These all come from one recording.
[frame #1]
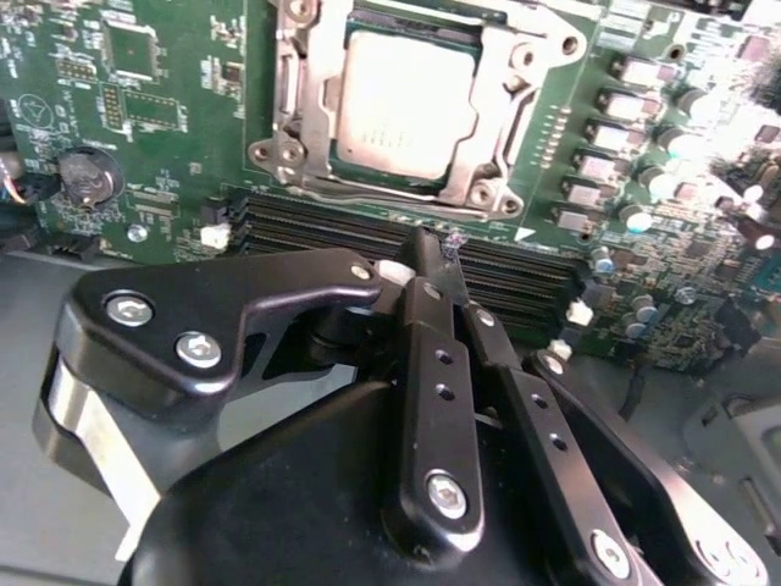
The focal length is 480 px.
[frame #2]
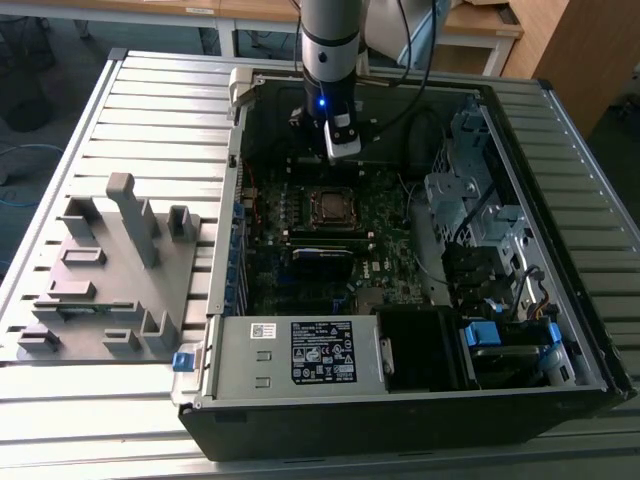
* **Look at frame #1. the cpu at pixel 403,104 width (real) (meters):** 0.04
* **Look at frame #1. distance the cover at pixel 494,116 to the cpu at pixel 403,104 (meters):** 0.03
